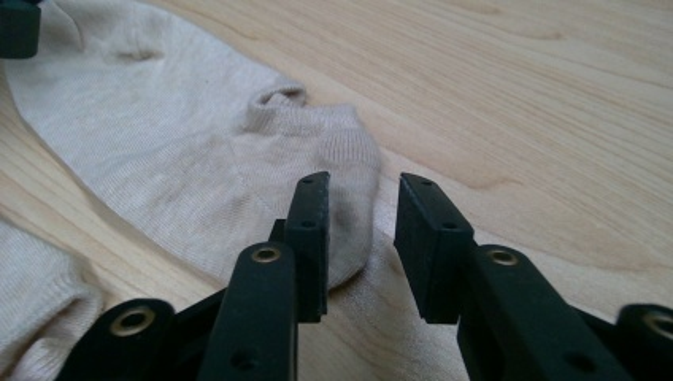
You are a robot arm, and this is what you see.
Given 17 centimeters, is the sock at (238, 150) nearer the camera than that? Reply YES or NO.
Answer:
YES
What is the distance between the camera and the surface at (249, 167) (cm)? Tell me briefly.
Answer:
Close to 11.1 centimeters.
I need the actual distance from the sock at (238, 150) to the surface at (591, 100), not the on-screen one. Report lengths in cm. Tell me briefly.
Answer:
roughly 14.9 centimeters
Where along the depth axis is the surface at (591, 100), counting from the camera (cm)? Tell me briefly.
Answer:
Close to 14.8 centimeters.
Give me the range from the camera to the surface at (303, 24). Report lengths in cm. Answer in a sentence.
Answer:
The depth is 17.5 centimeters.
